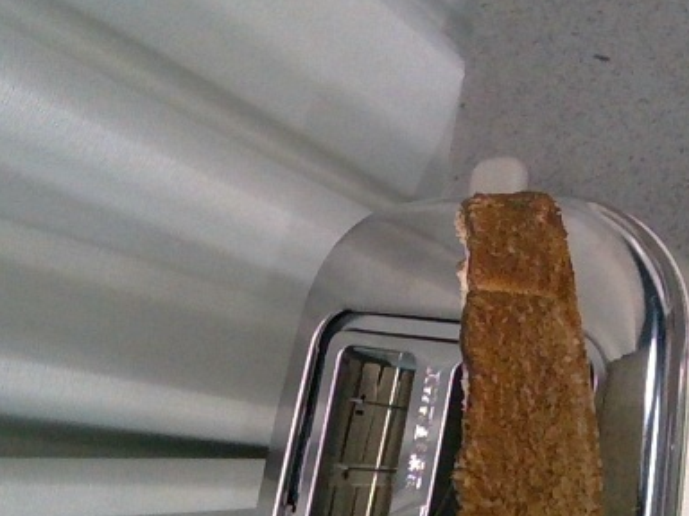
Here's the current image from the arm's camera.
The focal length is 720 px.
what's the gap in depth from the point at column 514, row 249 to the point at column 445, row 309 14.3 cm
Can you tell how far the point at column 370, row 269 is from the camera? 26.8 cm
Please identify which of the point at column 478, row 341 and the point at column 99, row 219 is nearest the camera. the point at column 478, row 341
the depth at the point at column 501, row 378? 8.1 cm
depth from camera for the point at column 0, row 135 31.7 cm
